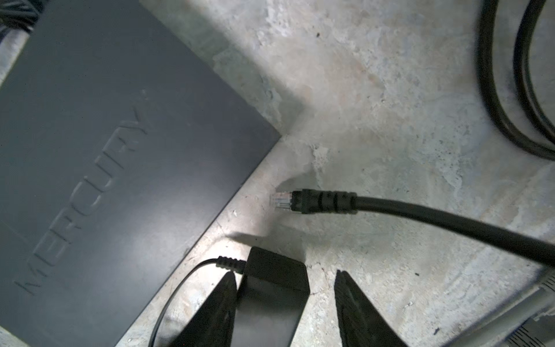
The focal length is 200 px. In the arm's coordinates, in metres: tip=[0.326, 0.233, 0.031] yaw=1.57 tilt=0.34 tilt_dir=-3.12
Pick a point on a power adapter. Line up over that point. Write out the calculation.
Power adapter: pixel (270, 303)
Where the gripper would land: (283, 281)
Gap right in the image ≈ -0.006 m
Gap up in the image ≈ -0.007 m
Image right, in the arm's axes = (cos(yaw), sin(yaw)) = (cos(1.57), sin(1.57)) = (0.001, 1.000)
Image up, in the arm's axes = (-sin(yaw), cos(yaw)) = (-1.000, 0.001)
Move = gap right × image right + gap up × image up = -0.006 × (0.001, 1.000) + (-0.007) × (-1.000, 0.001) = (0.007, -0.006) m
Goal = tip + move = (0.326, 0.233) + (0.007, -0.006) = (0.333, 0.227) m
Distance to move = √(0.007² + (-0.006)²) = 0.009 m
Lined up already (within 0.02 m)? 0.009 < 0.02, so yes
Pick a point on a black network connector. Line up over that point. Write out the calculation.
Black network connector: pixel (282, 201)
Where the gripper would land: (283, 281)
Gap right in the image ≈ -0.001 m
Gap up in the image ≈ 0.032 m
Image right, in the arm's axes = (cos(yaw), sin(yaw)) = (cos(1.57), sin(1.57)) = (0.001, 1.000)
Image up, in the arm's axes = (-sin(yaw), cos(yaw)) = (-1.000, 0.001)
Move = gap right × image right + gap up × image up = -0.001 × (0.001, 1.000) + 0.032 × (-1.000, 0.001) = (-0.032, -0.001) m
Goal = tip + move = (0.326, 0.233) + (-0.032, -0.001) = (0.294, 0.232) m
Distance to move = √((-0.032)² + (-0.001)²) = 0.032 m
Lined up already (within 0.02 m)? 0.032 ≥ 0.02, so no
